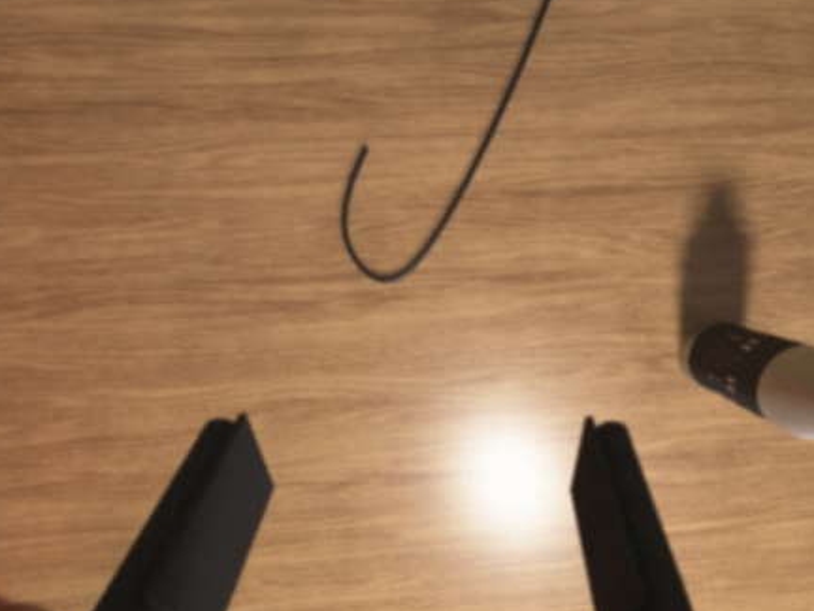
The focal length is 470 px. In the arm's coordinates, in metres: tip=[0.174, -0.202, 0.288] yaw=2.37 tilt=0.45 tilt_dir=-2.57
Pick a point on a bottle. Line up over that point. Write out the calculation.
Bottle: pixel (797, 387)
Spot straight below the gripper: (416, 292)
Gap right in the picture ≈ 0.224 m
Gap up in the picture ≈ -0.046 m
Picture right, in the arm's axes = (cos(yaw), sin(yaw)) = (cos(2.37), sin(2.37)) = (-0.717, 0.697)
Picture up, in the arm's axes = (-sin(yaw), cos(yaw)) = (-0.697, -0.717)
Move = gap right · picture right + gap up · picture up = 0.224 · (-0.717, 0.697) + (-0.046) · (-0.697, -0.717) = (-0.129, 0.189) m
Target = tip + move = (0.174, -0.202) + (-0.129, 0.189) = (0.045, -0.013) m
Length of the move = √((-0.129)² + 0.189²) = 0.229 m
Lined up to begin with (within 0.02 m)? 0.229 ≥ 0.02, so no
